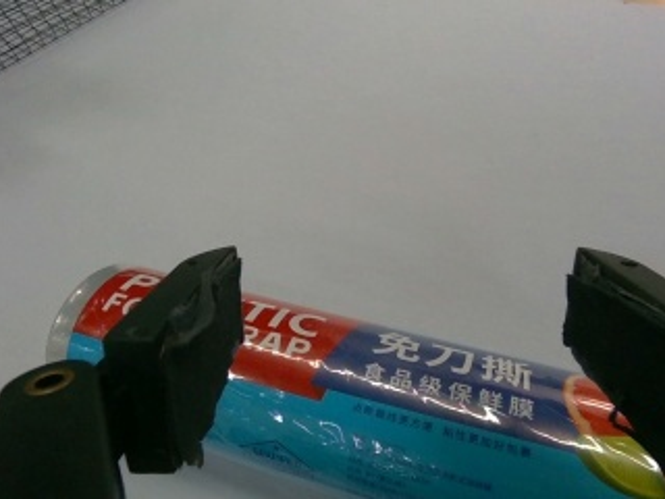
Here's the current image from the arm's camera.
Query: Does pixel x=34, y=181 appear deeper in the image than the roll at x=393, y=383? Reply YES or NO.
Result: YES
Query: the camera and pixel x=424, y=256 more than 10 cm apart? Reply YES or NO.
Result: YES
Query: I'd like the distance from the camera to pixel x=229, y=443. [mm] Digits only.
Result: 151
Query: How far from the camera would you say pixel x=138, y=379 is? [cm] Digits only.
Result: 6.7
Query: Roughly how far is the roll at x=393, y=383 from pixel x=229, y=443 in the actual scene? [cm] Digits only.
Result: 5.9
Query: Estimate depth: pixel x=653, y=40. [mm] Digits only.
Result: 311
